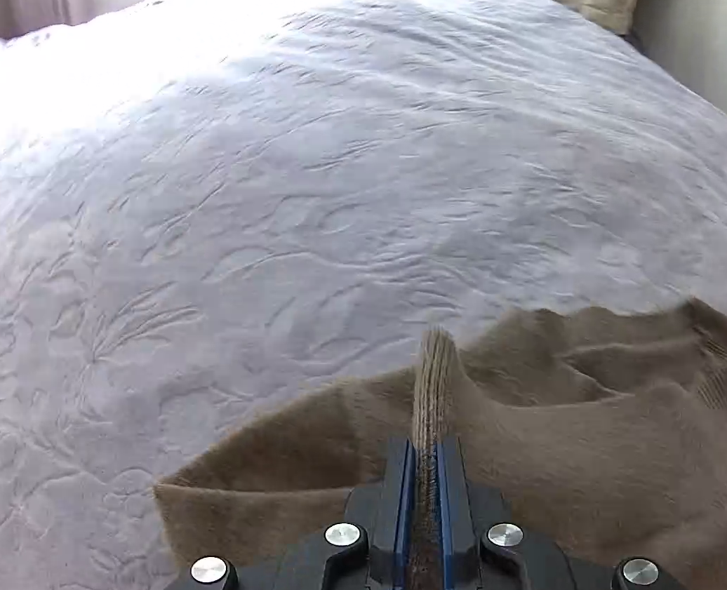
Guess how far the spot at x=558, y=344 is from the lens. In inches, please. A rough figure will do.
8 in
Guess how far the spot at x=105, y=242 is from the lens. In inches, please. A rough figure will do.
10 in
Guess how far the spot at x=622, y=508 is from the lens. In inches, please. A rough figure will do.
5 in
Guess how far the spot at x=83, y=521 is from the lens. In inches, please. A rough figure will do.
6 in
Guess how far the spot at x=528, y=485 is from the lens. In inches, please. A rough figure will do.
5 in
Guess how far the spot at x=112, y=564 is from the lens. In inches, please. A rough figure will do.
6 in
How far from the camera would you say the spot at x=80, y=414 is, in inches? A rough figure will do.
7 in
How far do you reckon the spot at x=622, y=508 is from the spot at x=558, y=344, in inches? A rough figure will do.
4 in
